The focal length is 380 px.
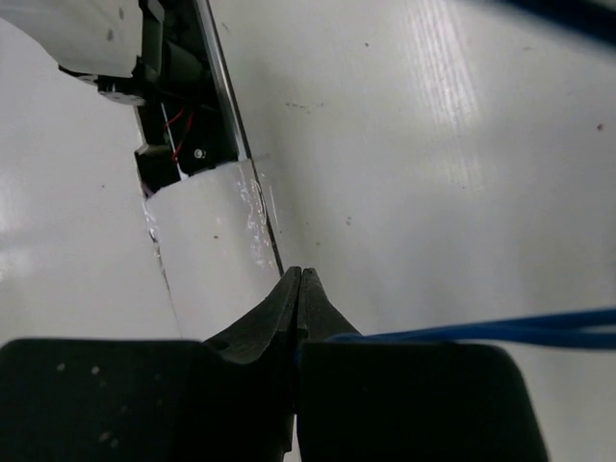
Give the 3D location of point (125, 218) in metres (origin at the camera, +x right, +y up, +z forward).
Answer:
(-0.235, 0.011, 0.463)

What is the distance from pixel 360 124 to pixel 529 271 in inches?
7.97

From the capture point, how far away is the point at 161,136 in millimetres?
437

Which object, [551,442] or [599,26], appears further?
[551,442]

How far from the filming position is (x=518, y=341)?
13.23 inches

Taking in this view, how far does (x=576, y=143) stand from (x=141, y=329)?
19.81 inches

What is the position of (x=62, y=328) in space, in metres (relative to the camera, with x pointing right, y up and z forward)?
(-0.353, -0.139, 0.518)

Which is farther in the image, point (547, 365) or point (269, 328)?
point (547, 365)

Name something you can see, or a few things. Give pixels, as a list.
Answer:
- thin blue cable (481,331)

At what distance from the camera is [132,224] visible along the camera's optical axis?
0.461m

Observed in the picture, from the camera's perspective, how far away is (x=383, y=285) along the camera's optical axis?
370 mm

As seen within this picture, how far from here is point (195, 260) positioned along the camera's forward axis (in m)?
0.433

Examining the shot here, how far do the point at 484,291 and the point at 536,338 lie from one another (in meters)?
0.059

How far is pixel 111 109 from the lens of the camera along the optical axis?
45.4cm

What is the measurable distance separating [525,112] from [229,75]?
29.0 centimetres

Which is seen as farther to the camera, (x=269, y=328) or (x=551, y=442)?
(x=551, y=442)

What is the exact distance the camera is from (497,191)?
1.084ft

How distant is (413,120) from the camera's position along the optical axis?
34.7 centimetres
